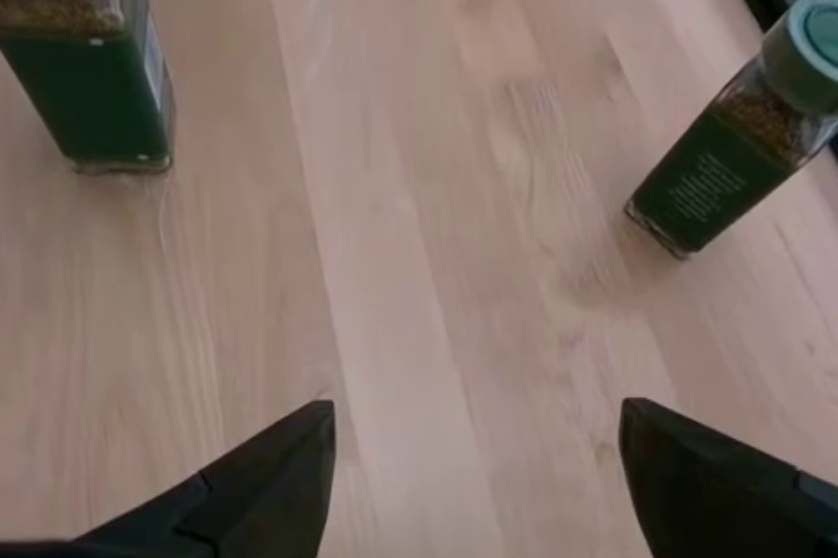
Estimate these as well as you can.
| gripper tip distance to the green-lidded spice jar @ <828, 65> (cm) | 18 |
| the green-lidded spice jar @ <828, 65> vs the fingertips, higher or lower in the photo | higher |
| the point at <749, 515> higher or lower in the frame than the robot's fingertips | lower |
